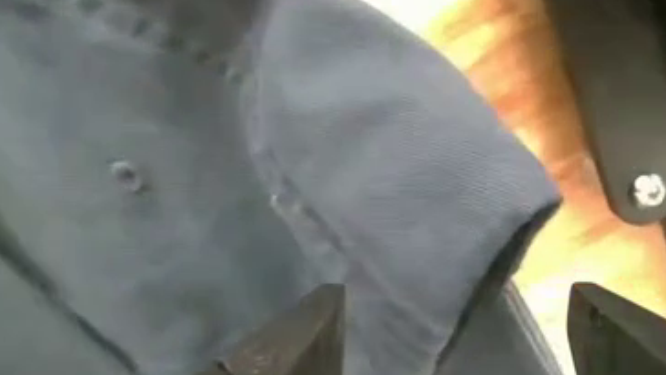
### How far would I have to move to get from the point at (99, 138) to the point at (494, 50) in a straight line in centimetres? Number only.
11.3

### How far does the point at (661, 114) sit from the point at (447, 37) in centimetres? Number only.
6.7

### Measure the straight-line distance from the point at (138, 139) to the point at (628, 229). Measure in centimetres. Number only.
15.4

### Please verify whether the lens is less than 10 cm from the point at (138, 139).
No.

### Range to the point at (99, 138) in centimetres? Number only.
17.6

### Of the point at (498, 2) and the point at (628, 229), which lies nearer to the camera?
point at (498, 2)

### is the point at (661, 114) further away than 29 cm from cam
No.

